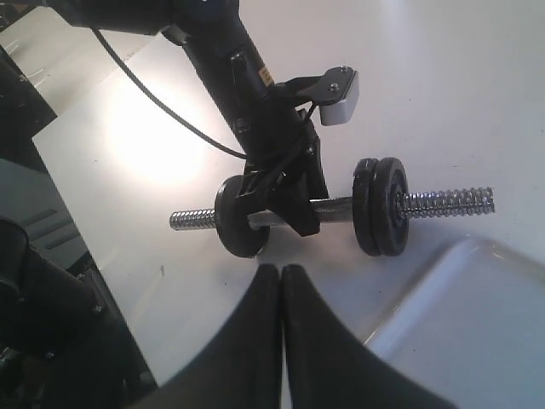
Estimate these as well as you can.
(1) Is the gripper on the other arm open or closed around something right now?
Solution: closed around the dumbbell handle
(2) What's the camera depth reading for the surface at [100, 121], in metres? Answer in a sentence.
Solution: In this image, the depth of the surface at [100, 121] is roughly 0.881 metres.
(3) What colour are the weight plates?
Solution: black
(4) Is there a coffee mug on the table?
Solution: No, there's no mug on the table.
(5) Q: distance between the surface at [524, 111] and the bar located at [336, 205], in metres? Answer in a sentence.
Solution: The bar located at [336, 205] lies at a distance from the surface at [524, 111] of about 0.259 metres.
(6) What depth would a depth sensor at the camera report for the bar located at [336, 205], in metres? Answer in a sentence.
Solution: Looking through the camera, the bar located at [336, 205] is about 0.384 metres away.
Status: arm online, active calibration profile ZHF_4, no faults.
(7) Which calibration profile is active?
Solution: The active calibration profile is ZHF_4.
(8) How far away from the viewer does the surface at [174, 329] sit, in metres? Answer in a sentence.
Solution: In this image, the depth of the surface at [174, 329] is roughly 0.468 metres.
